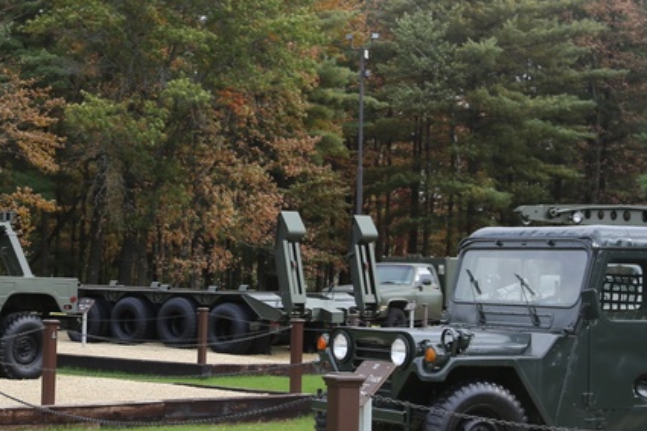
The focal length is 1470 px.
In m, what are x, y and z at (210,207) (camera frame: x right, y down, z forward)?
(-2.60, -0.18, 33.93)

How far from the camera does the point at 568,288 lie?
10074 millimetres

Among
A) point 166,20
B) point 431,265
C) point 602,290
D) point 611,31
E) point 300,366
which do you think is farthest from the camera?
point 611,31

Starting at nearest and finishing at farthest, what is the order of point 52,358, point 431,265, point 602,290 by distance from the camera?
1. point 602,290
2. point 52,358
3. point 431,265

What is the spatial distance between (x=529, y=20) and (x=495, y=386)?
111 feet

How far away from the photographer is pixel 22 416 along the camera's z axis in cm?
1347

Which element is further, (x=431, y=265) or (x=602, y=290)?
(x=431, y=265)

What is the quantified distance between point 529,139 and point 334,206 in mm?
6276

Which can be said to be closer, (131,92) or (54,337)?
(54,337)

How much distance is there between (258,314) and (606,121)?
83.8ft

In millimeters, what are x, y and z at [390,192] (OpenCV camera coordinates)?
(2049, -701, 45320)

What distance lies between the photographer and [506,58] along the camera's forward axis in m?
42.5

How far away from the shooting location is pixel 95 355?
2116cm

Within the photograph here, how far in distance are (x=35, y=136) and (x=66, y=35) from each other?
3.38m

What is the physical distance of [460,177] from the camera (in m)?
41.4

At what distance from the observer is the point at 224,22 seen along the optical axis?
33.3m

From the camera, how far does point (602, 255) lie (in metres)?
10.1

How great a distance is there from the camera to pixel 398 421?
31.5ft

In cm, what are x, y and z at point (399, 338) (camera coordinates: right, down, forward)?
(49, 80, 961)

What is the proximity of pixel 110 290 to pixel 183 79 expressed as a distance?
7.26 meters

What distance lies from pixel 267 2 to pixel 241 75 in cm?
174

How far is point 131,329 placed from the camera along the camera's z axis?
25.6m

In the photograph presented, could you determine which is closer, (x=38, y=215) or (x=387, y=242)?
(x=38, y=215)
